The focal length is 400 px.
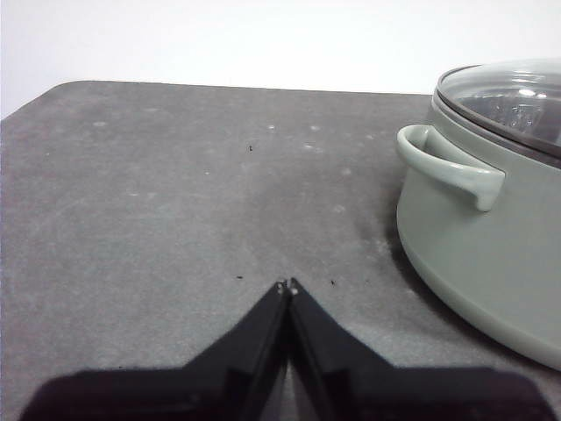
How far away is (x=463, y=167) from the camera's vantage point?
211 millimetres

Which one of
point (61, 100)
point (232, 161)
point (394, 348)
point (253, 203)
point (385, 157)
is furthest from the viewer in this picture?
point (61, 100)

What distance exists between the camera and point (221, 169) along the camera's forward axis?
1.498 ft

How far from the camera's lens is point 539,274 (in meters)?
0.211

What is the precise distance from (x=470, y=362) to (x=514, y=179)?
0.397 ft

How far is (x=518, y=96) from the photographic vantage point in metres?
0.343

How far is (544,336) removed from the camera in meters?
0.221

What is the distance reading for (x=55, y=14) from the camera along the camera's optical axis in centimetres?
66.7

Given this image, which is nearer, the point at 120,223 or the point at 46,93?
the point at 120,223

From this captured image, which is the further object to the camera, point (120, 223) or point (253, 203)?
point (253, 203)

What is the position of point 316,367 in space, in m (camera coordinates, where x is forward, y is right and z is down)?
(0.079, 0.006, 0.031)

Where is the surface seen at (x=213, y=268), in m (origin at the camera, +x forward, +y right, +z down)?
(0.312, -0.058, 0.045)

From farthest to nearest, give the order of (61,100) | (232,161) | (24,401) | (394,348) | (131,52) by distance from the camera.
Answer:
1. (131,52)
2. (61,100)
3. (232,161)
4. (394,348)
5. (24,401)

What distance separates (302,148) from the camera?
52.2 cm

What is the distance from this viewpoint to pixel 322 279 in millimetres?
309

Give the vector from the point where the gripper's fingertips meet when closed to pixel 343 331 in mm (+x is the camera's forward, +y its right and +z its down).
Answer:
(-39, 13, 2)

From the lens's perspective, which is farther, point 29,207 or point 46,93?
point 46,93

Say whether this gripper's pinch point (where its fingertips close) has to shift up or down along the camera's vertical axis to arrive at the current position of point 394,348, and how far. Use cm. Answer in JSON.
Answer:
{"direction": "down", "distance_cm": 6.2}

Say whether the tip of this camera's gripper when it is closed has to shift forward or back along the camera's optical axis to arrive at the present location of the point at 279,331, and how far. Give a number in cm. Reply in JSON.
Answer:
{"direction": "back", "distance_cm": 2.7}

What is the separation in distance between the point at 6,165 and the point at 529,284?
0.497m

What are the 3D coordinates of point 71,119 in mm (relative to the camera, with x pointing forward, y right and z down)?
(563, -303, -128)

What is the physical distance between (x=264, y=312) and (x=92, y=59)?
756 millimetres

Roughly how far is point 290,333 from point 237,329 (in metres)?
0.021

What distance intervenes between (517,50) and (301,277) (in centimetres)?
71.0

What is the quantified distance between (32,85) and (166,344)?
2.249ft

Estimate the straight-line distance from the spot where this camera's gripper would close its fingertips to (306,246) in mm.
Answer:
211

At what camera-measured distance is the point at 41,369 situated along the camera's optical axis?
231 millimetres
